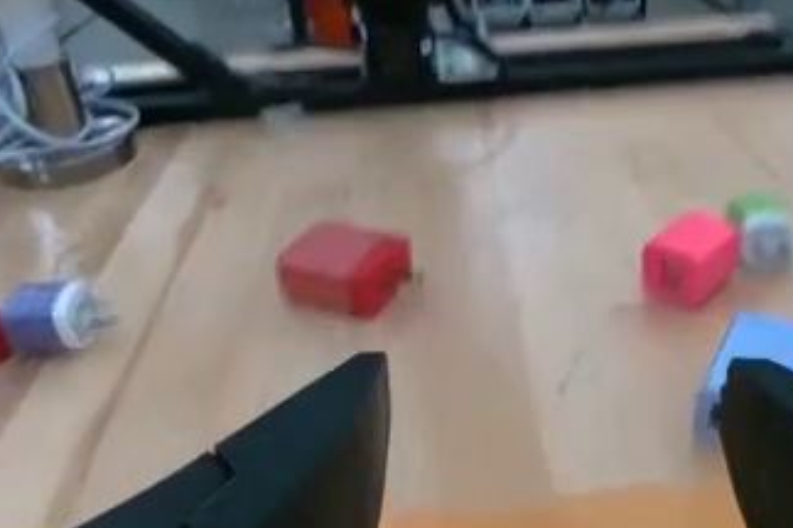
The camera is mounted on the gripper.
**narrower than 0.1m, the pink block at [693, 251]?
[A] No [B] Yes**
B

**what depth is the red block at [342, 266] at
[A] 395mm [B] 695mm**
A

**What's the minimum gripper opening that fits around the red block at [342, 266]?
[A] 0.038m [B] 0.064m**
B

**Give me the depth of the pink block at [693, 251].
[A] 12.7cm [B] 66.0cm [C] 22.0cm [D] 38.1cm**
D

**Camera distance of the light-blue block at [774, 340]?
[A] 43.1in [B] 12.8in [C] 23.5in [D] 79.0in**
B

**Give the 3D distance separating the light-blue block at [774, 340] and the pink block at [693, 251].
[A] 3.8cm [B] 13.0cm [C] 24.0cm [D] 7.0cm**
D

